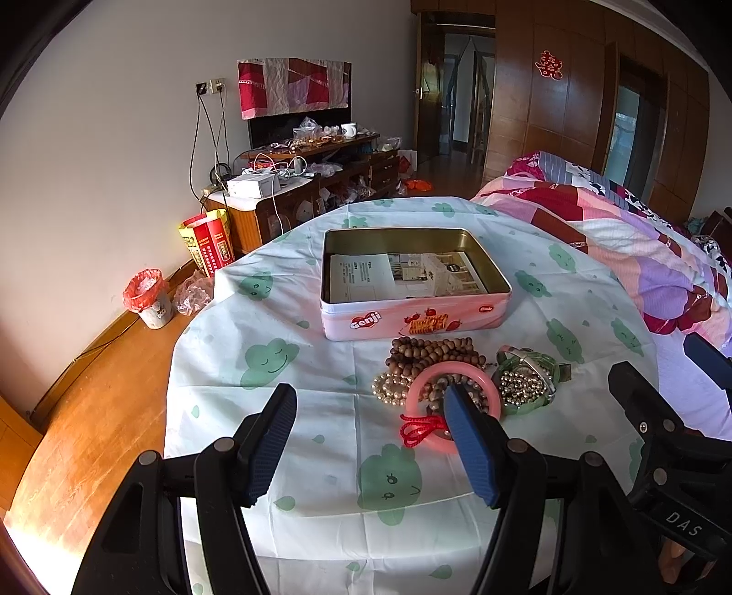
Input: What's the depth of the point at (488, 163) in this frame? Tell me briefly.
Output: About 2.632 meters from the camera.
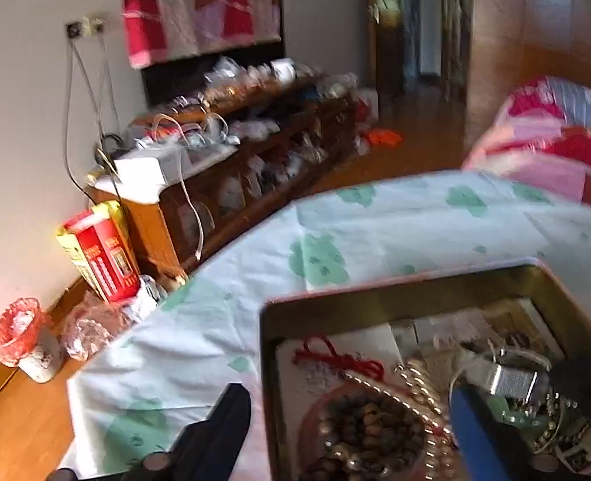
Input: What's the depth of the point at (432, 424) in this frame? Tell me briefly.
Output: About 0.161 meters from the camera.
